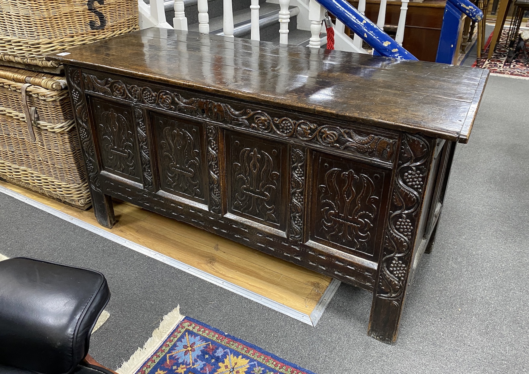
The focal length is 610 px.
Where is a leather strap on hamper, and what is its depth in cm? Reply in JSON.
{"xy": [29, 112], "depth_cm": 241.6}
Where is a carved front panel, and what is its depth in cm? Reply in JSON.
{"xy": [347, 205], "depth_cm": 183.9}
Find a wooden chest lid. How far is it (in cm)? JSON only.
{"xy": [298, 79], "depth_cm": 191.4}
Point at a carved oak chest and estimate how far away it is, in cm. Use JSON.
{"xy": [277, 149], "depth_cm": 188.7}
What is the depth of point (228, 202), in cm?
211.1
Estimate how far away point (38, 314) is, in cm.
136.6
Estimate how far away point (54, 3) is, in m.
2.24
